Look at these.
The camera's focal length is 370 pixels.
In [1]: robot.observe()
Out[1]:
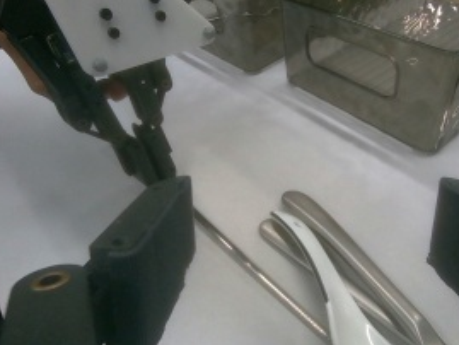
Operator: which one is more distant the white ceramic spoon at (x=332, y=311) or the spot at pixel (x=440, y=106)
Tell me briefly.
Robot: The spot at pixel (x=440, y=106) is further away.
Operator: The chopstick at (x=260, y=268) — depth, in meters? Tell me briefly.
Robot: Roughly 0.205 m from the viewpoint.
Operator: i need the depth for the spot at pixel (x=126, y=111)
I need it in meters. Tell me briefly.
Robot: Somewhere near 0.341 m.
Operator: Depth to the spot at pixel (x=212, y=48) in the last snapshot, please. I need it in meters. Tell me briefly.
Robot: That's 0.381 m.
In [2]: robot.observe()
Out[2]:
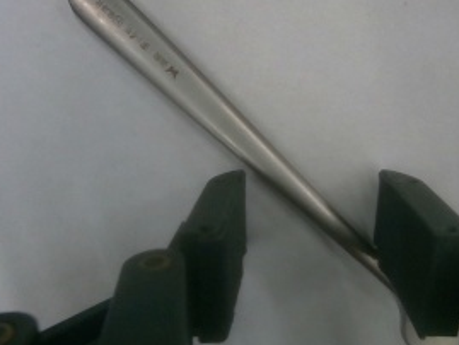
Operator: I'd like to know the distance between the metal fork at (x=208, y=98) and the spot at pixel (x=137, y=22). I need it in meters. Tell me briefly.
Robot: Approximately 0.029 m.
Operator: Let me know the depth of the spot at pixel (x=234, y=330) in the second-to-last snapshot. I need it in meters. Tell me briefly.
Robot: Approximately 0.185 m.
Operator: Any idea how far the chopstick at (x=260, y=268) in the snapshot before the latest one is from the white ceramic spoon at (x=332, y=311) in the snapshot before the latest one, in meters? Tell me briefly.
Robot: They're about 0.045 m apart.
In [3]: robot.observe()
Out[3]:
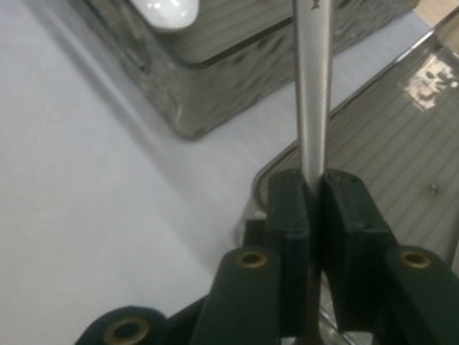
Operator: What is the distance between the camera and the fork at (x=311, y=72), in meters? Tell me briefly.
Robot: That's 0.090 m.
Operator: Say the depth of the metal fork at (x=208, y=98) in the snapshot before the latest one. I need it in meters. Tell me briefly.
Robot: I'd estimate 0.110 m.
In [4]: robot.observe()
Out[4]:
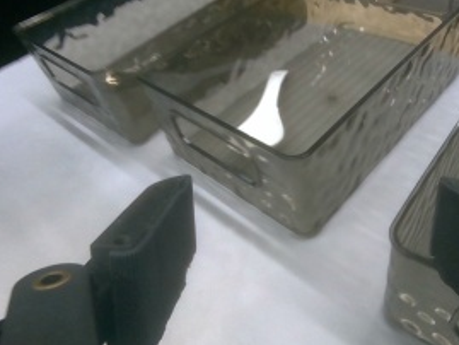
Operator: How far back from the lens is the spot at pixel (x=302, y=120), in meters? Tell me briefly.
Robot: 0.311 m, roughly.
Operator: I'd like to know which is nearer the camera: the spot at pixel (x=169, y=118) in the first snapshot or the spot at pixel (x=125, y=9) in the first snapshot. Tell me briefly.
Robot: The spot at pixel (x=125, y=9) in the first snapshot is closer.
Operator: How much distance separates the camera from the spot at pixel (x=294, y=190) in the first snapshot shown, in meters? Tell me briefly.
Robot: The spot at pixel (x=294, y=190) in the first snapshot shown sits about 0.237 m away.
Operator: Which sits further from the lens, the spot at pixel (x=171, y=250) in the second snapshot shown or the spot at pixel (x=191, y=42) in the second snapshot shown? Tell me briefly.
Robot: The spot at pixel (x=191, y=42) in the second snapshot shown is further.
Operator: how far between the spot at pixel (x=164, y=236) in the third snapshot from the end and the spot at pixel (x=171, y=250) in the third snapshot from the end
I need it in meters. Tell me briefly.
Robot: roughly 0.045 m
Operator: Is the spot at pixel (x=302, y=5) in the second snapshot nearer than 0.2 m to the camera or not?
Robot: yes
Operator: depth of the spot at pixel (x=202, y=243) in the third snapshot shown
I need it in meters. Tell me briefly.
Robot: About 0.216 m from the camera.
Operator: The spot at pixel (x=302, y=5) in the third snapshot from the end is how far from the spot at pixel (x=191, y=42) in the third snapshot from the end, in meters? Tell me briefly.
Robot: They're about 0.034 m apart.
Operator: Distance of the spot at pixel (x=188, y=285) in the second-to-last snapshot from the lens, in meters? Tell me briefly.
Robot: Estimated at 0.207 m.
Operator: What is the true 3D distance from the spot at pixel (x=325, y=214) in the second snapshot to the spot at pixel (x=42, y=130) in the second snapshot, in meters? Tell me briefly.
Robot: About 0.087 m.
